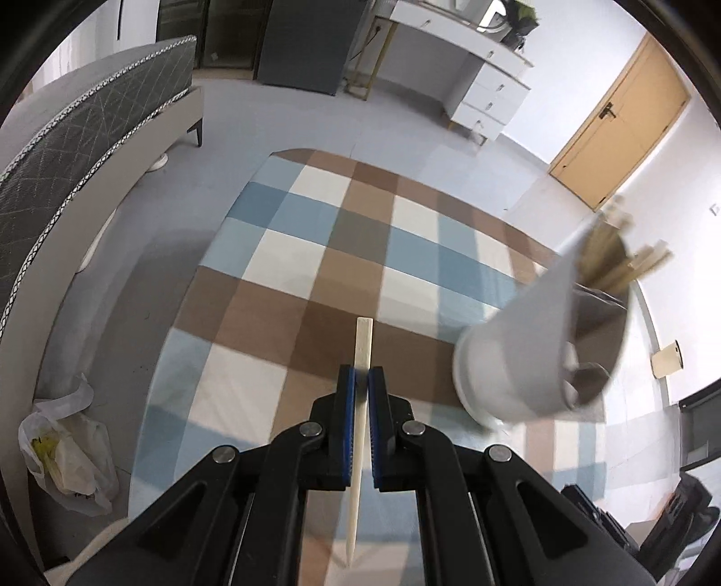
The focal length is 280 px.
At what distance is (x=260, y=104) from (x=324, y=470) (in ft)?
4.802

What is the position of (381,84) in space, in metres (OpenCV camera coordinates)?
(0.153, -1.579, 1.498)

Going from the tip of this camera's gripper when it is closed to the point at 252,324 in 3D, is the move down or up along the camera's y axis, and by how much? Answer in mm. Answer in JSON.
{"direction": "up", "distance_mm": 21}

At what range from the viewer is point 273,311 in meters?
0.223

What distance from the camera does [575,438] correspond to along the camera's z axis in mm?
254

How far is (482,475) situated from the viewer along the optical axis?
0.201 ft

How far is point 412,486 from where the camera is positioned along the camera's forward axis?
66 mm

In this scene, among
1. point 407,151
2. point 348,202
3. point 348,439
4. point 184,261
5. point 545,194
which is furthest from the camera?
point 545,194

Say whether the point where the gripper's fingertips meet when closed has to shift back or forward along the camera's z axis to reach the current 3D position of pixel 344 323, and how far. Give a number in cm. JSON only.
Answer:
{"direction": "forward", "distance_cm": 10.6}

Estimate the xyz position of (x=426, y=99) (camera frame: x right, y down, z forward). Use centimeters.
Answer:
(48.7, -150.4, 155.9)

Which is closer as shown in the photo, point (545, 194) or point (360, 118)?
point (360, 118)

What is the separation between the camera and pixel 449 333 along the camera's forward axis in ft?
0.870

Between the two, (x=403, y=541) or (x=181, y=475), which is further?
(x=403, y=541)

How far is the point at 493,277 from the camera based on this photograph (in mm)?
328

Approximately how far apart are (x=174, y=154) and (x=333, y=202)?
2.813ft

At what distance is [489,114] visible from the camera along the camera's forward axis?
1.249 metres

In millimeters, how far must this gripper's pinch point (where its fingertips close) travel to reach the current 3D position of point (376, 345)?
107

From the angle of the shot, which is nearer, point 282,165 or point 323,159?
point 282,165

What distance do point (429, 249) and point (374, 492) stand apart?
0.848 feet

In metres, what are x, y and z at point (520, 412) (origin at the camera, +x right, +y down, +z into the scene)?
(0.123, 0.080, 0.176)

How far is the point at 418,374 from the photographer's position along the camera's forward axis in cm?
23.5

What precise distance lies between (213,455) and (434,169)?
1.281 metres

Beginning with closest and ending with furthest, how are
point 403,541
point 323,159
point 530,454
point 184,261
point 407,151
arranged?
1. point 403,541
2. point 530,454
3. point 323,159
4. point 184,261
5. point 407,151

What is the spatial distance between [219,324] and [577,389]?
287 millimetres

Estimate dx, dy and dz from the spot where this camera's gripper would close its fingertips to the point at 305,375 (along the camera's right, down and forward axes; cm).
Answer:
(-4.1, 1.8, 7.6)

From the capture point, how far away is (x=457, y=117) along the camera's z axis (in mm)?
1324

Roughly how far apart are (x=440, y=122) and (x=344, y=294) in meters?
1.805
